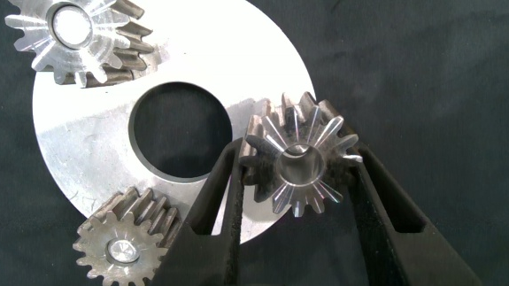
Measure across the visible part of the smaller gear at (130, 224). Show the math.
Actual span ≈ 4.4 cm
Edge pixels: (103, 277), (149, 189)
Apparent span = √((149 − 103)² + (277 − 189)²) = 99 px
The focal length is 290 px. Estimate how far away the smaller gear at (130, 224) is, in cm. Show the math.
Depth = focal length × actual span ÷ apparent span = 290 × 4.4 ÷ 99 = 12.9 cm
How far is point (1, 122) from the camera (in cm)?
14.0
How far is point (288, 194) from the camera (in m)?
0.106
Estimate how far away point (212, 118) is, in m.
0.144
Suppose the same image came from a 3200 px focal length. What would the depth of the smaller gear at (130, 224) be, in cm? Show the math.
Depth = focal length × actual span ÷ apparent span = 3200 × 4.4 ÷ 99 = 142.2 cm
